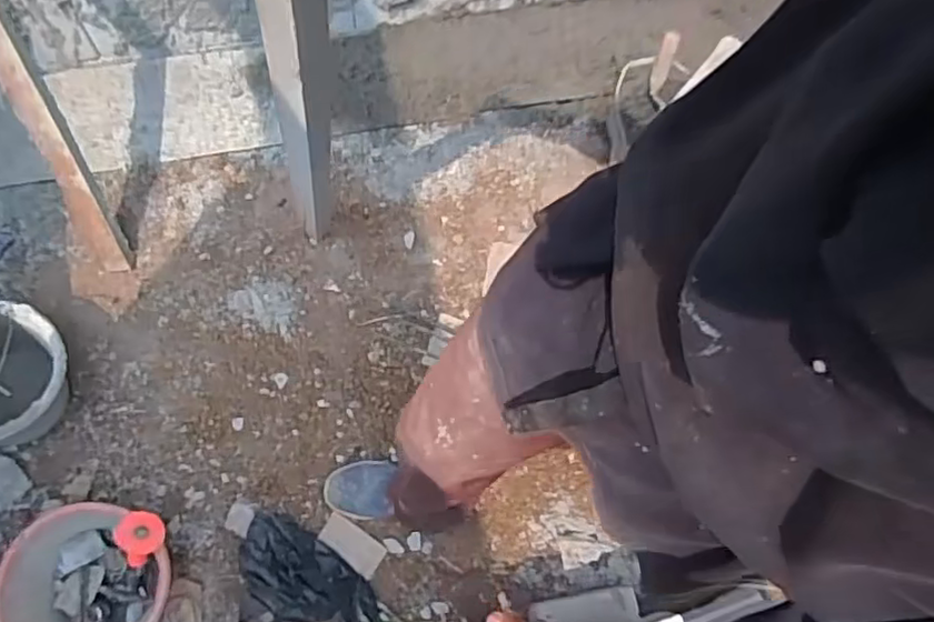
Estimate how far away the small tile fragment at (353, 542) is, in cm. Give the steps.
Edges: (325, 523), (381, 565)
Real size ≈ 13.3 cm
Apparent size = √((381 - 325)² + (565 - 523)²) = 70 px
Focal length ≈ 690 px
Depth = focal length · real size / apparent size = 690 · 13.3 / 70 = 131.1 cm
